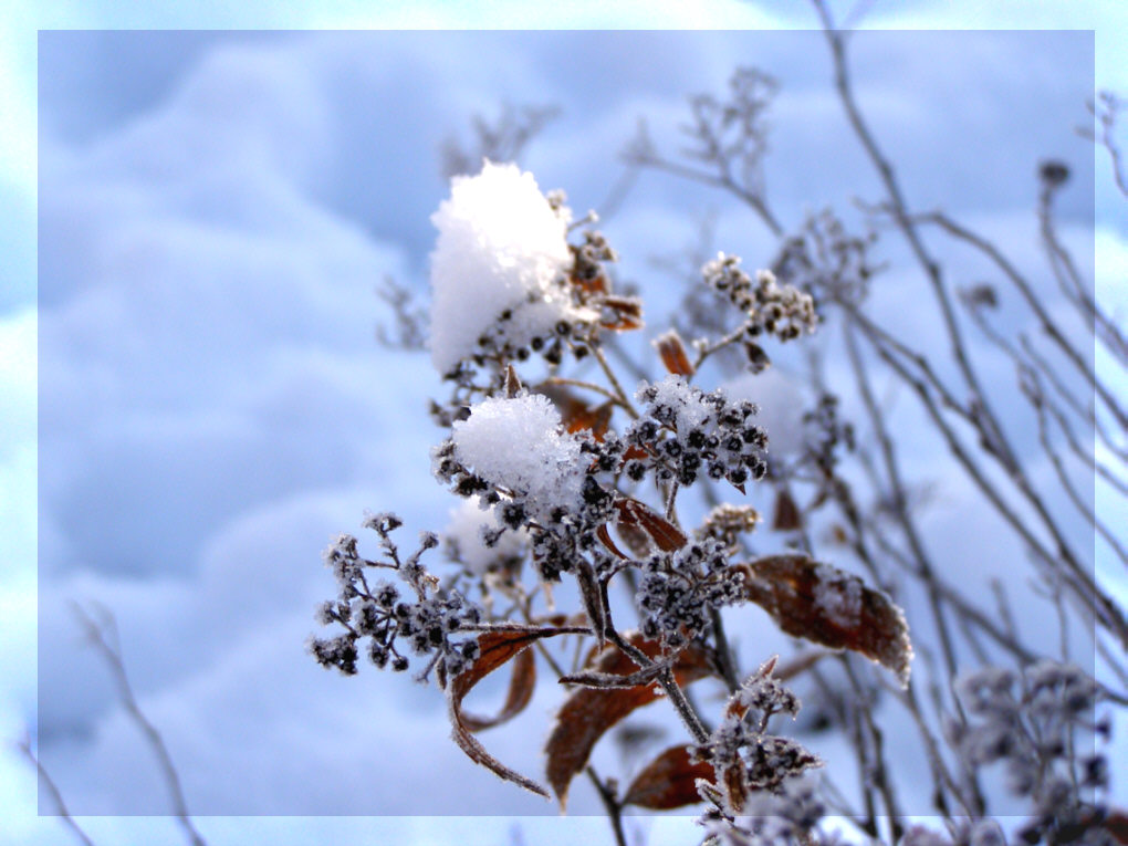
- Does the flower cluster at pixel (x=393, y=609) measure less than 1cm from side to side? True or false?
- False
- Does the snow cap on flower at pixel (x=495, y=264) measure less than 4cm from side to side? True or false?
- True
- Does the brown leaf at pixel (x=831, y=609) measure less than 3cm from side to side? True or false?
- True
- Guess the length of the snow cap on flower at pixel (x=495, y=264). Use centimetres.
- 4.1cm
- closer one? the brown leaf at pixel (x=831, y=609) / the flower cluster at pixel (x=393, y=609)
- The flower cluster
